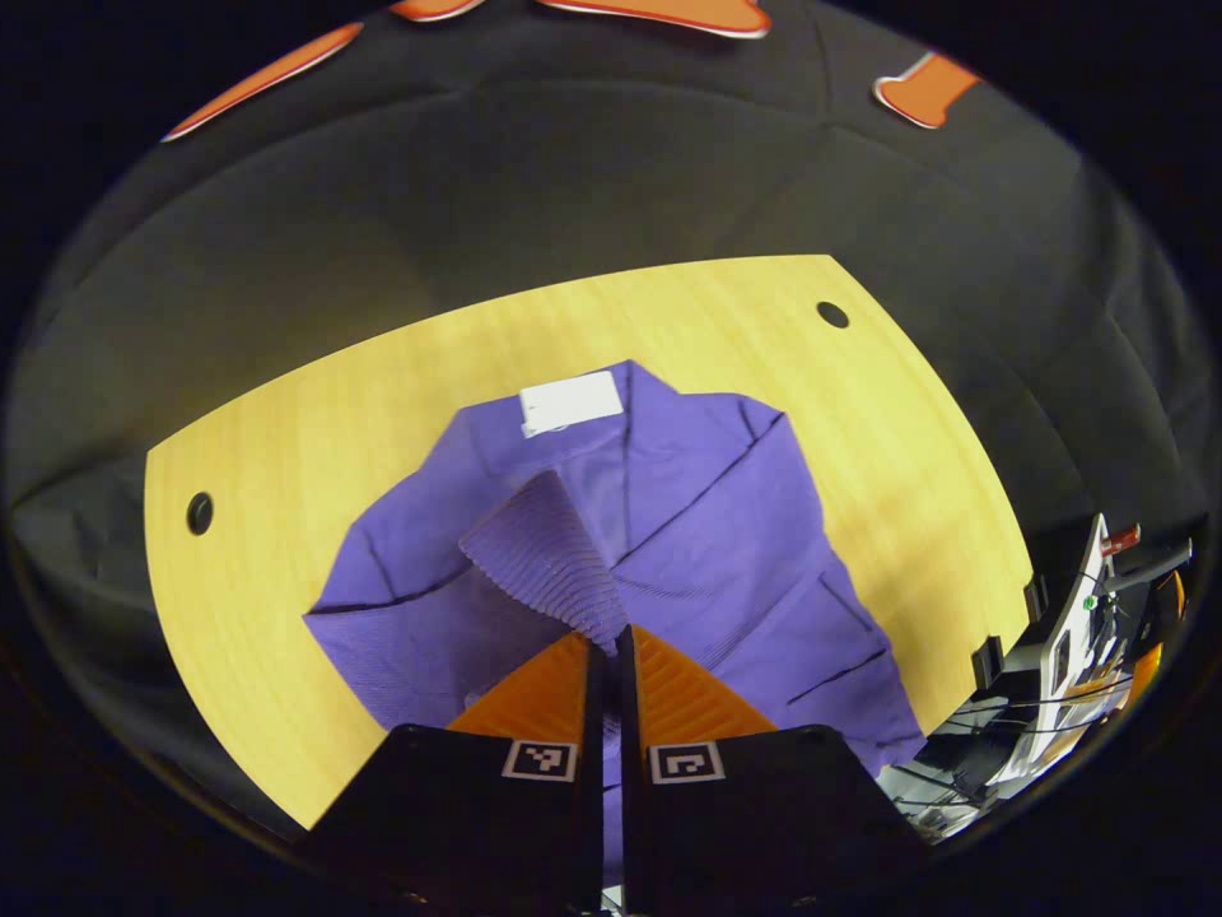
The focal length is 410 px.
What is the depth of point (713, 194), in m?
0.33
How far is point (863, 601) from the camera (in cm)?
35.1
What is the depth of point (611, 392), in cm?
40.9
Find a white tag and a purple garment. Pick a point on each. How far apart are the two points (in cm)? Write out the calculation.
White tag: pixel (564, 403), depth: about 40.1 cm
Purple garment: pixel (689, 488), depth: about 37.9 cm
Difference across the image: about 15.4 cm
Depth difference = 40.1 - 37.9 = 2.2 cm
Total distance = sqrt(difference across the image^2 + depth difference^2) = sqrt(15.4^2 + 2.2^2) = 15.6 cm
